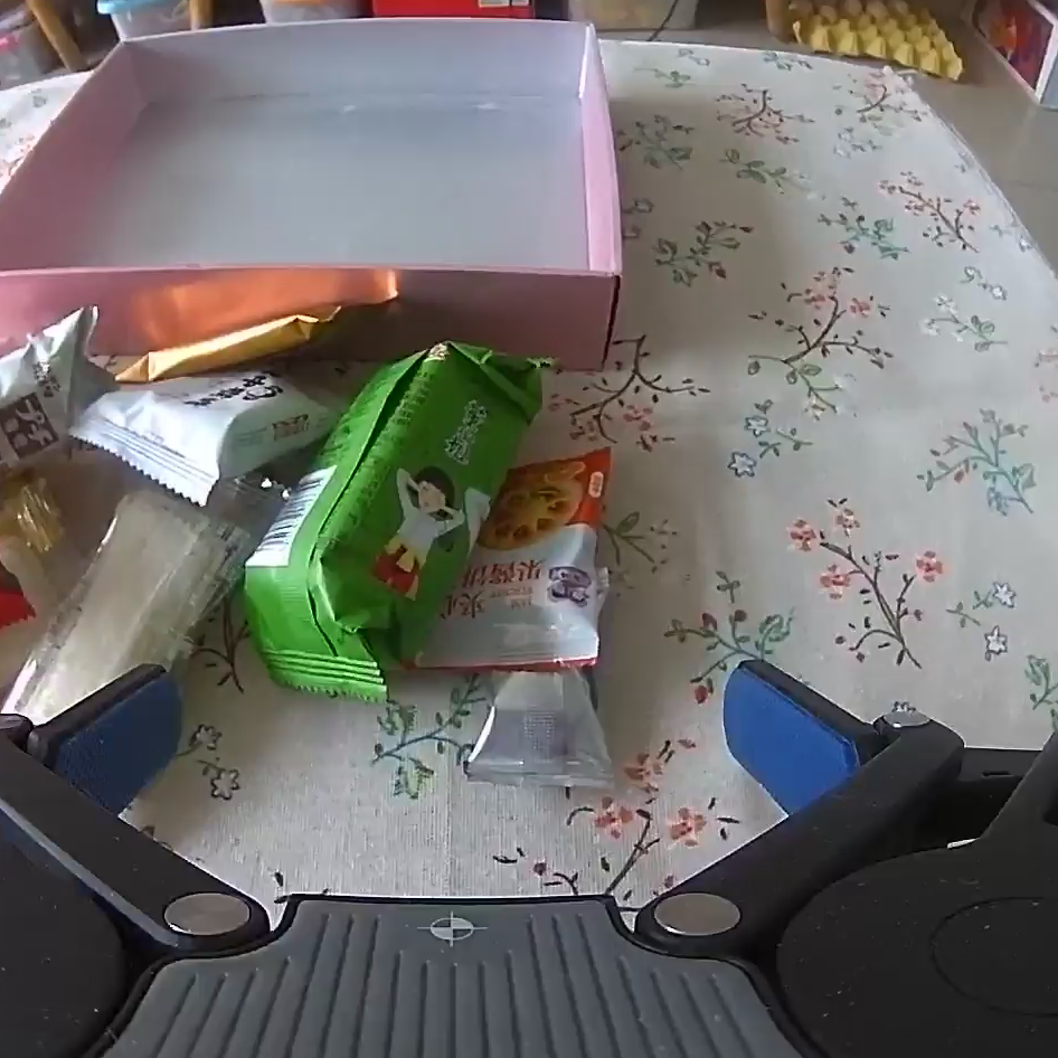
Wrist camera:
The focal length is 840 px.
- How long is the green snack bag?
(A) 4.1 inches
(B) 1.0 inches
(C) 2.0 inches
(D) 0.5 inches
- (A) 4.1 inches
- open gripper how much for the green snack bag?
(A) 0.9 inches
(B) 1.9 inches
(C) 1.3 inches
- (B) 1.9 inches
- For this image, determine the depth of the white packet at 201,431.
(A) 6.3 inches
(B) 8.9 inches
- (B) 8.9 inches
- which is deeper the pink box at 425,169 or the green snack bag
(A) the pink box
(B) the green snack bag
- (A) the pink box
